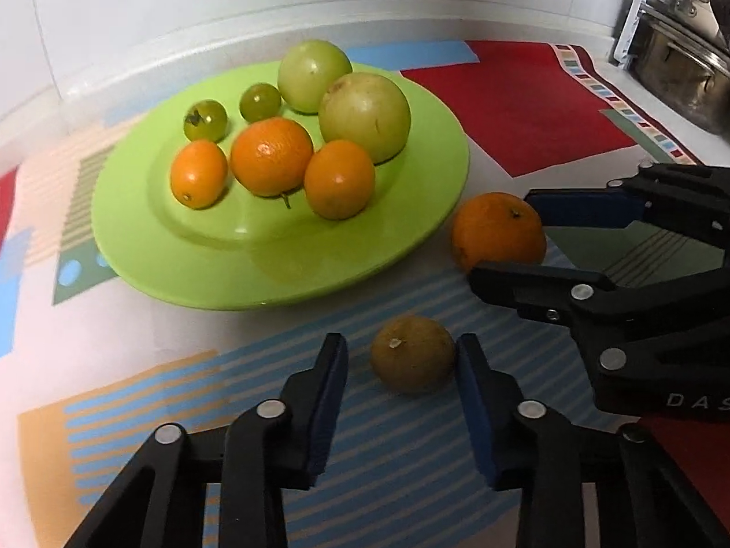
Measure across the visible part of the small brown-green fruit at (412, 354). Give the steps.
Real size ≈ 2.7 cm
Edge pixels: (409, 395), (416, 315)
Size in pixels = √((416 − 409)² + (395 − 315)²) = 80 px
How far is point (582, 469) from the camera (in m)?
0.061
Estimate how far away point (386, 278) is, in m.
0.150
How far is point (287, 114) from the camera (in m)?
0.215
